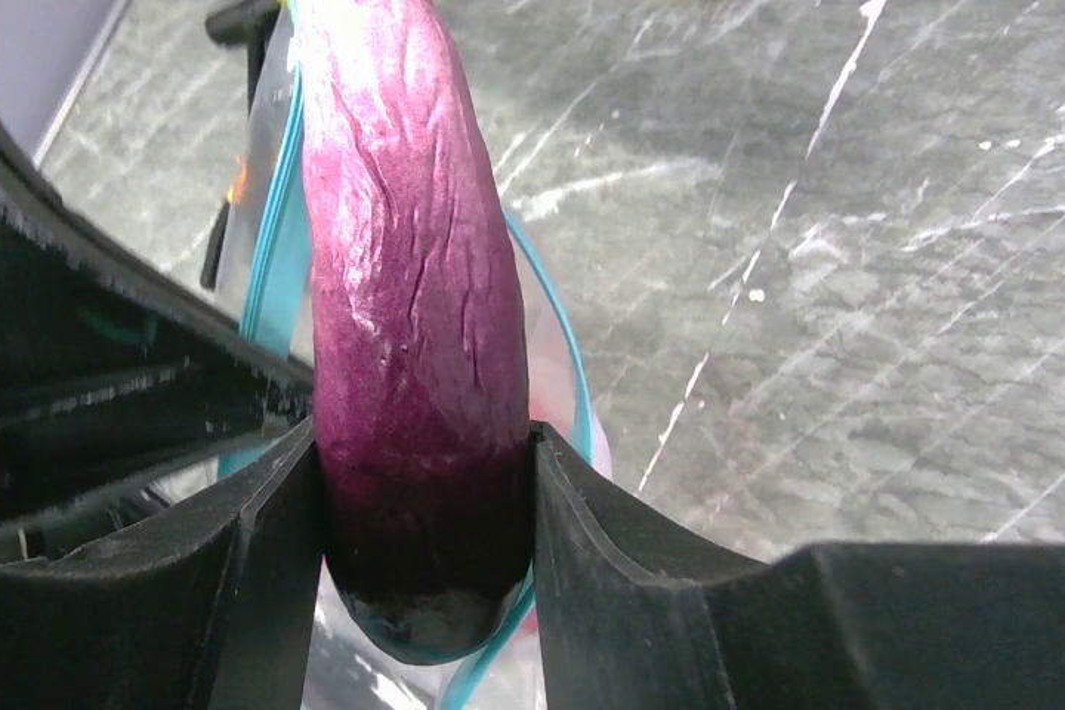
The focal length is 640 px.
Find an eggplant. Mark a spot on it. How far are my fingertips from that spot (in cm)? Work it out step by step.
Where the fingertips would meet: at (428, 433), depth ~ 14.9 cm
Eggplant: at (417, 309), depth ~ 10.7 cm
Forward = object depth - fingertip depth = 10.7 - 14.9 = -4.2 cm
Right of the fingertips ~ 0.0 cm
Down from the fingertips ~ -2.6 cm
Distance = sqrt(forward**2 + right**2 + down**2) = sqrt((-4.2)**2 + 0.0**2 + (-2.6)**2) = 4.9 cm
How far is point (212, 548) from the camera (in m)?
0.075
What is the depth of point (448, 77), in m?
0.106
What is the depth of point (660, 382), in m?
0.324
